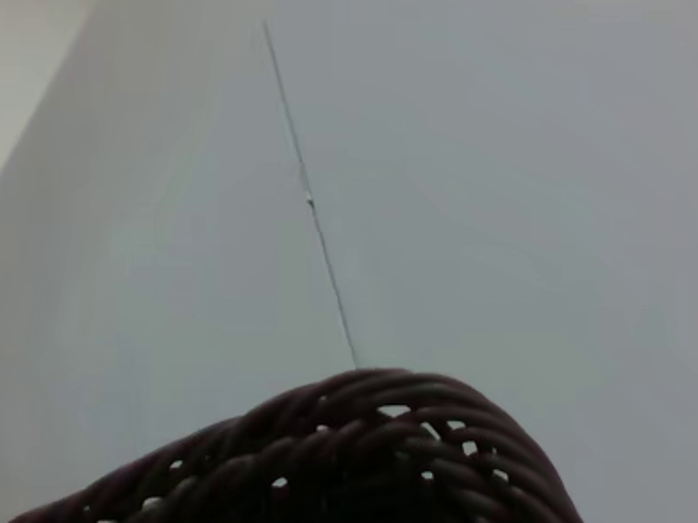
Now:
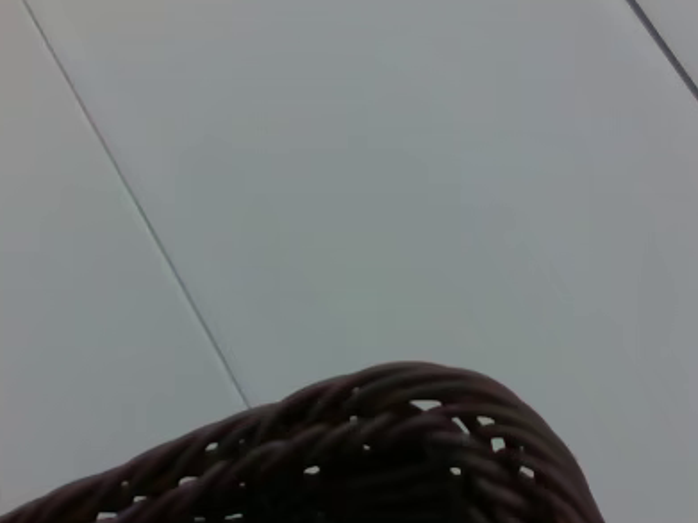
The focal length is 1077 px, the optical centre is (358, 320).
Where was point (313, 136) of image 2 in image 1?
[568, 414]
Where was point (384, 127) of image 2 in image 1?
[645, 424]
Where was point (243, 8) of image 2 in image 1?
[524, 276]
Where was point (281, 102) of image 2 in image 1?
[542, 373]
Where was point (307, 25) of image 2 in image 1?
[585, 307]
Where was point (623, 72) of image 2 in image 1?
out of view
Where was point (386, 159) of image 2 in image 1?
[641, 457]
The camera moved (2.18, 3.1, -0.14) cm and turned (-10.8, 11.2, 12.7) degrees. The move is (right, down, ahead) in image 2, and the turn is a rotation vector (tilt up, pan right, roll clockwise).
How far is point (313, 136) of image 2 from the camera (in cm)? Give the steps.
Match in image 1: (568, 414)
Lens distortion: small
With the camera's turn undone = (568, 414) rotated by (10.8, -11.2, -12.7) degrees = (349, 187)
Shift in y = 187 - 136 = 51 px
Pixels from centre = 187 - 320 = -133 px
Depth = (focal length * move down - pixels from centre * move ahead) / shift = (1077 * 3.1 - (-133) * (-0.14)) / 51 = (3338.7 - 18.62) / 51 = 3320.08 / 51 = 65.1 cm
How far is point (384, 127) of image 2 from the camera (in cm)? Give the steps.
Match in image 1: (645, 424)
Lens distortion: small
With the camera's turn undone = (645, 424) rotated by (10.8, -11.2, -12.7) degrees = (423, 180)
Shift in y = 180 - 127 = 53 px
Pixels from centre = 180 - 320 = -140 px
Depth = (focal length * move down - pixels from centre * move ahead) / shift = (1077 * 3.1 - (-140) * (-0.14)) / 53 = (3338.7 - 19.6) / 53 = 3319.1 / 53 = 62.6 cm
